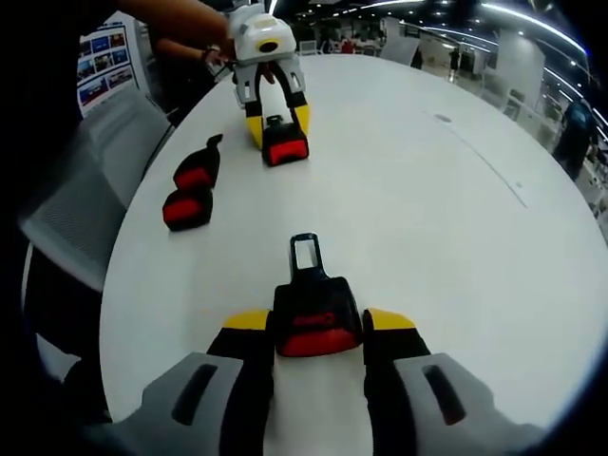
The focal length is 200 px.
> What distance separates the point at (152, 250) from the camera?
It's about 6.6 inches away.
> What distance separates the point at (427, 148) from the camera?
It's about 10.0 inches away.
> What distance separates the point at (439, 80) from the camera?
It's about 24.2 inches away.
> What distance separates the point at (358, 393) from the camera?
It's about 3.6 inches away.
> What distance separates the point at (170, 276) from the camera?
It's about 5.8 inches away.
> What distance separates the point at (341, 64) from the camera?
It's about 27.4 inches away.
